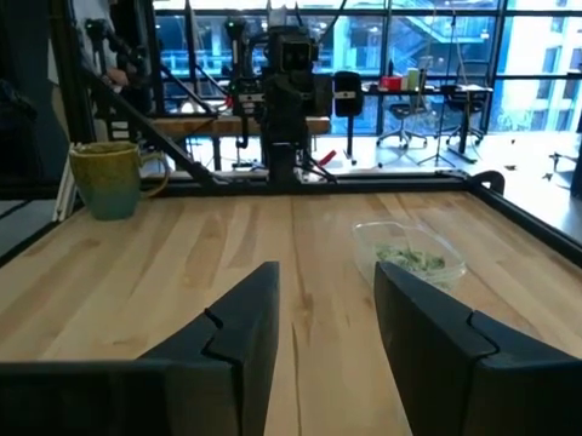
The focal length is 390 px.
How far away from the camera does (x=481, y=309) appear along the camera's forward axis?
1.317 feet

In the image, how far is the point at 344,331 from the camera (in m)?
0.374

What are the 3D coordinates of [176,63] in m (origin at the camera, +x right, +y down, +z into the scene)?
(-1.005, -1.359, 3.475)

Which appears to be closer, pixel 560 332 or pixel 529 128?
pixel 560 332

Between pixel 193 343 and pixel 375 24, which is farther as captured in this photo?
pixel 375 24

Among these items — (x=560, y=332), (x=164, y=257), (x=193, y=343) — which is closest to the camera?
(x=193, y=343)

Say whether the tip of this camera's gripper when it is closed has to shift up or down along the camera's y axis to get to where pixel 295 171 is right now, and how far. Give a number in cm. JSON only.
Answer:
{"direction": "up", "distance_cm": 10.8}

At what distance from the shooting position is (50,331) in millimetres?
378

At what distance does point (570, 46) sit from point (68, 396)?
5.539m

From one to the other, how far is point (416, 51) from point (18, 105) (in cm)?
422.5

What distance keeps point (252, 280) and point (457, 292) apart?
1.308ft

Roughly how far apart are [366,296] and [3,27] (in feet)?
11.756

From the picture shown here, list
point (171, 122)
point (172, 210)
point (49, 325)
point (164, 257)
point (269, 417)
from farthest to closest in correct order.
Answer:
point (171, 122) → point (172, 210) → point (164, 257) → point (49, 325) → point (269, 417)

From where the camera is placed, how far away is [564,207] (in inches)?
122.45

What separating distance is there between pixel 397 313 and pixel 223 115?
5.661 ft

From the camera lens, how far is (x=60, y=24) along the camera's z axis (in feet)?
2.123

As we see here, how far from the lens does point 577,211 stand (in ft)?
9.895

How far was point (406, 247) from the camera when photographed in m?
0.491

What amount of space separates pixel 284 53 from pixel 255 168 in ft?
1.020

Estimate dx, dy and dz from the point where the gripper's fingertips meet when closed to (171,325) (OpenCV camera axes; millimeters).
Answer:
(-128, 86, 276)

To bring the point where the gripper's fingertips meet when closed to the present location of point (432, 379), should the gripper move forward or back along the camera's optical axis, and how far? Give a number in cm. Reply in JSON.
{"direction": "back", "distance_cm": 3.6}

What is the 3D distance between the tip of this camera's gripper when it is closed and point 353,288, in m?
0.345

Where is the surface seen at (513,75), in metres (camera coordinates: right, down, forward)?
(2.493, -1.595, 4.333)

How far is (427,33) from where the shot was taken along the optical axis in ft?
13.772

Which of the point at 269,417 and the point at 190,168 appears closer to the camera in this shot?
the point at 269,417

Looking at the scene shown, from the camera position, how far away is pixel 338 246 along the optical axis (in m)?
0.549

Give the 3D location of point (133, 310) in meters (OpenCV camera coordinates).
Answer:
(-0.162, 0.096, 0.411)
